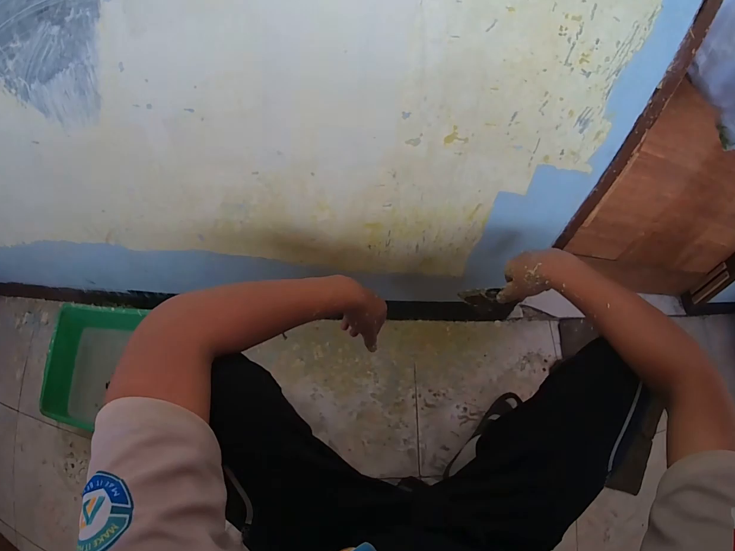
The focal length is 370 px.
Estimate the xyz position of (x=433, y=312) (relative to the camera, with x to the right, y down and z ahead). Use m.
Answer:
(0.248, 0.138, 1.355)

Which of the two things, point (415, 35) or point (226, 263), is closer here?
point (415, 35)

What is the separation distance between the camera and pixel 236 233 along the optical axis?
0.61 metres

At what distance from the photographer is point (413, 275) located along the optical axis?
0.74 metres

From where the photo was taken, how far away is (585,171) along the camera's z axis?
0.47 m

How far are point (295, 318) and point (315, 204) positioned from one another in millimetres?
205

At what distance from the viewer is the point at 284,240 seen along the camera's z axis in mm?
638

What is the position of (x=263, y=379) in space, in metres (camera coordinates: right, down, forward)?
(-0.116, 0.115, 0.382)

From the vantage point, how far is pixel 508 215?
22.20 inches

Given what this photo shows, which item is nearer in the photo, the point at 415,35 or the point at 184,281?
the point at 415,35

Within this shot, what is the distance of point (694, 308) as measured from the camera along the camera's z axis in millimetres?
947

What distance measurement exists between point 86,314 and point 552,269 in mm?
1016

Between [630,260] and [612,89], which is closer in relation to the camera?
[612,89]

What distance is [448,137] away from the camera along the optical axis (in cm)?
43.3

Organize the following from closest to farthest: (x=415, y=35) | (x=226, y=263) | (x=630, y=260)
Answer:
(x=415, y=35) < (x=226, y=263) < (x=630, y=260)

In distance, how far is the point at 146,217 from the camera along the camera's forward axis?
56.7cm

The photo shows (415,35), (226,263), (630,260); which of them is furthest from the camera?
(630,260)

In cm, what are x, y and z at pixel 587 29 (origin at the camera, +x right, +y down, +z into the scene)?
(23.3, -27.2, 27.6)

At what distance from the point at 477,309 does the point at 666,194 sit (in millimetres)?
546

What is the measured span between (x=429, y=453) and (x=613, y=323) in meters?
0.57

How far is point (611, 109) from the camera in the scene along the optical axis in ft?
1.19

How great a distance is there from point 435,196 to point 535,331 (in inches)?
24.11

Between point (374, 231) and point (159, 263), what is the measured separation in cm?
48.0
